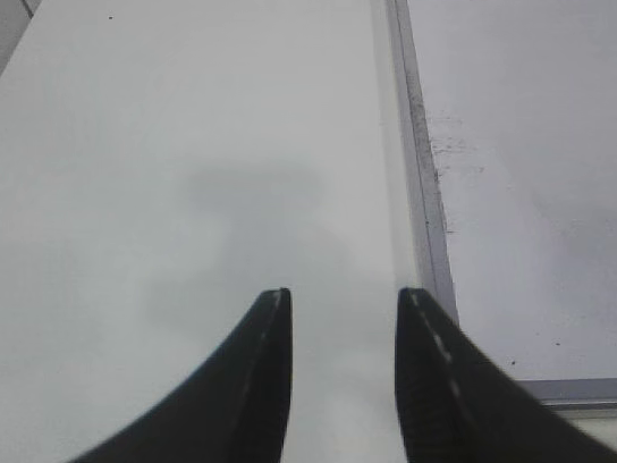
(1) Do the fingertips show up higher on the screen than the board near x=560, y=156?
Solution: no
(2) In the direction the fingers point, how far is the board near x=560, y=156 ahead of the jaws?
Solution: 27.8 cm
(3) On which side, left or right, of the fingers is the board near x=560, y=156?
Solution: right
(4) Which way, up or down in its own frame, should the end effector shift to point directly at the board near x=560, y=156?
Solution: down
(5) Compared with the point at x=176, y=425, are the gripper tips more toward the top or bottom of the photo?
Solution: top
